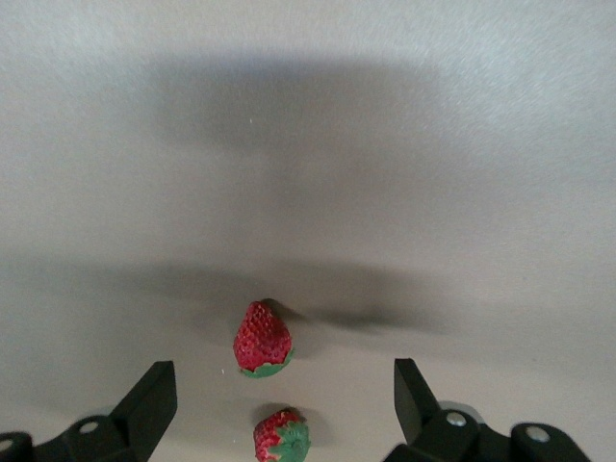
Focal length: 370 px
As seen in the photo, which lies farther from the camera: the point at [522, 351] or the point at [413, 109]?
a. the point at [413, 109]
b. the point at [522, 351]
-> b
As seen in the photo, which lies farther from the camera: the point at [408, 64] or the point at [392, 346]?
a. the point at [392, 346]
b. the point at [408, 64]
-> a
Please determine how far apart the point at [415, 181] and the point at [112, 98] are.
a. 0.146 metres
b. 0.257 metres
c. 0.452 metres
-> a
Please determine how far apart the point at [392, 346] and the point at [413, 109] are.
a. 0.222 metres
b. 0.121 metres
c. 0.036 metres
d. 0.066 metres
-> b
